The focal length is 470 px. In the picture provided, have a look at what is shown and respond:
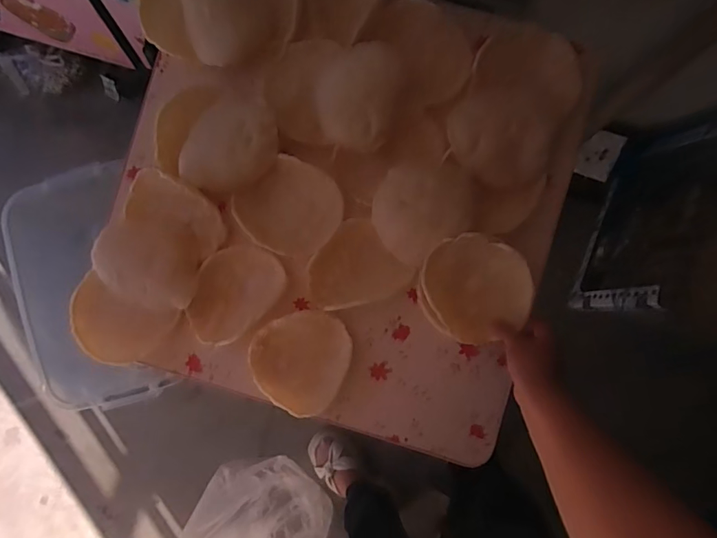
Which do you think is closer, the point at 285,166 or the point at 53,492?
the point at 285,166

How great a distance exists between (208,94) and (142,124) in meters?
0.111

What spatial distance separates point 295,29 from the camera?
0.622 meters

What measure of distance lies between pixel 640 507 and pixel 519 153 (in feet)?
1.325

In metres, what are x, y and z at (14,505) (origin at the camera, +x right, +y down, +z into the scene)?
(-0.874, 0.601, 1.183)

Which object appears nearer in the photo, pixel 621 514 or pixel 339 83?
pixel 621 514

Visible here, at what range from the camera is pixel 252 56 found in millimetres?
621

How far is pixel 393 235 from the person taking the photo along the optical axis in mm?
579

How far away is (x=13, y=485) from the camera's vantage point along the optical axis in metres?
1.174

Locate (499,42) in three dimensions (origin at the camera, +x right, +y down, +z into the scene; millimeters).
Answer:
(178, -285, 587)

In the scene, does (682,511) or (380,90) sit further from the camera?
(380,90)

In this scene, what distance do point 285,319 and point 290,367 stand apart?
6.4 cm

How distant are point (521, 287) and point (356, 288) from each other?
0.207 metres

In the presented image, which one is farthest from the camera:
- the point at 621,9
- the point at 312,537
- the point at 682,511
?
the point at 621,9

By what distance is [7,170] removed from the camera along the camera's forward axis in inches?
48.88

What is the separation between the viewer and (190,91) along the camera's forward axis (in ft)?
1.995

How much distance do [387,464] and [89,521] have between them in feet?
2.507

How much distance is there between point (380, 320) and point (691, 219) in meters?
0.978

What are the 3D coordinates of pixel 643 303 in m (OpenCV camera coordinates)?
(0.496, 0.061, 0.811)

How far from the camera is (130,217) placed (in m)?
0.616

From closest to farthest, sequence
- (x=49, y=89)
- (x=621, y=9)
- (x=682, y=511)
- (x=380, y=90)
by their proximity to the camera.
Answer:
(x=682, y=511) → (x=380, y=90) → (x=621, y=9) → (x=49, y=89)

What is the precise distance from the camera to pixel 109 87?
3.610 ft

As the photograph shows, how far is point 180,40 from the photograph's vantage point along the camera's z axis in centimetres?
64.8
